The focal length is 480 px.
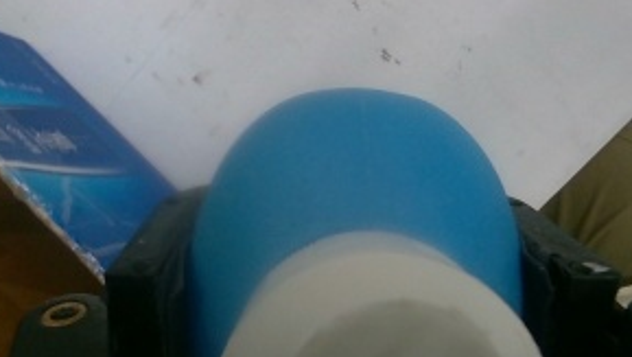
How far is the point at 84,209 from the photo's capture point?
234 mm

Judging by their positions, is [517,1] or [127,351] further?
[517,1]

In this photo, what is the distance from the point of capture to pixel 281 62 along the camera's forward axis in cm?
36.3

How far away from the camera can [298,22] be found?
36.0cm

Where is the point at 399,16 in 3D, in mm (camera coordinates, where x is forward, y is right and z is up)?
(358, 61, 120)

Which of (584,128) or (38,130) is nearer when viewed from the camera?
(38,130)

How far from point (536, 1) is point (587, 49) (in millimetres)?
51

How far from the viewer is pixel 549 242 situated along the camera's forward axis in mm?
87

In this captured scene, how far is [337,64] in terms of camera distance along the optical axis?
0.361 m

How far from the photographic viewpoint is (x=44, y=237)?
0.351 m

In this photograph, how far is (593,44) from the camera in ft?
1.165

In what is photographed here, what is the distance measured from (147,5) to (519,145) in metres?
0.302

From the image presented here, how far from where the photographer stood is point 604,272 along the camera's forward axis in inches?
3.01

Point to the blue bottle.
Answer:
(357, 211)

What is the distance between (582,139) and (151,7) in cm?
34.0

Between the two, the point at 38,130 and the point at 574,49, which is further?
the point at 574,49

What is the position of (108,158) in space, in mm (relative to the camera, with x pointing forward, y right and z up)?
(311, -139, 13)

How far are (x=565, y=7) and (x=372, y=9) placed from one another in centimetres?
13.8
